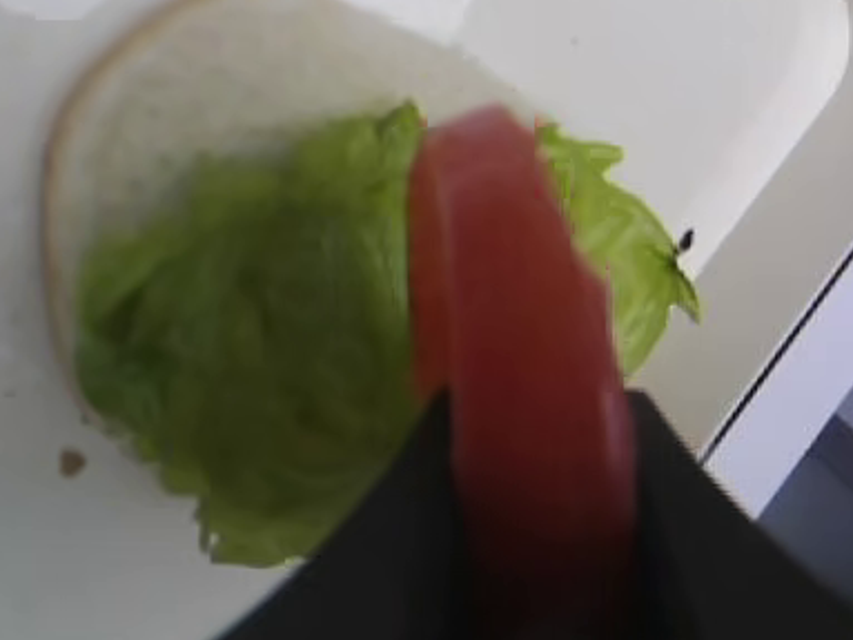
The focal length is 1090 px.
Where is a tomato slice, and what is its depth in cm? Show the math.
Pixel: (506, 302)
Opposite edges: (453, 465), (630, 432)
Size in the image = √((630 − 453)² + (465 − 432)²) = 180 px
Physical size ≈ 1.6 cm
Distance = focal length × physical size ÷ size in the image = 1090 × 1.6 ÷ 180 = 9.7 cm
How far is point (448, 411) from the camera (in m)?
0.108
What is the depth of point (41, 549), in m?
0.181
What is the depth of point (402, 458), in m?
0.099
